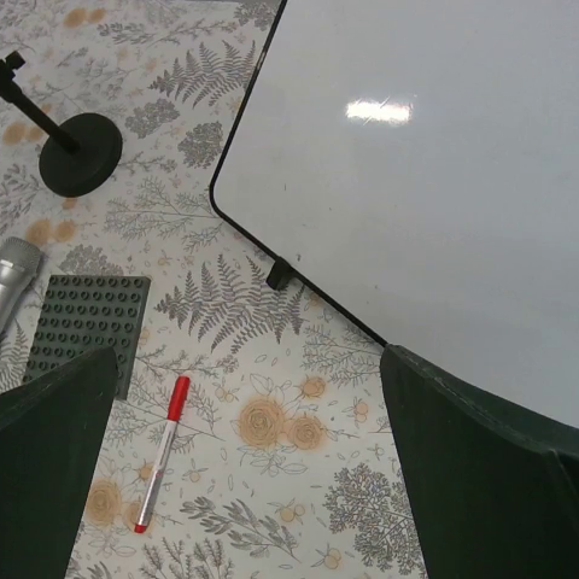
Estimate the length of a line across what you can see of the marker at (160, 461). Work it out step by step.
Actual size: about 14.2 cm
Edge pixels: (140, 532), (184, 377)
Size in the image = sqrt((184 - 140)^2 + (532 - 377)^2) = 161 px
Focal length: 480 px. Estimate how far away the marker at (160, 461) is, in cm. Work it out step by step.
Depth = focal length * actual size / size in the image = 480 * 14.2 / 161 = 42.3 cm
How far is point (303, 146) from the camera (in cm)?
39.7
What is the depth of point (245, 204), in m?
0.445
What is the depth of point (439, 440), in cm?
10.3
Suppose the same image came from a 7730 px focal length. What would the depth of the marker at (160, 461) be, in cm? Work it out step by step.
Depth = focal length * actual size / size in the image = 7730 * 14.2 / 161 = 681.8 cm
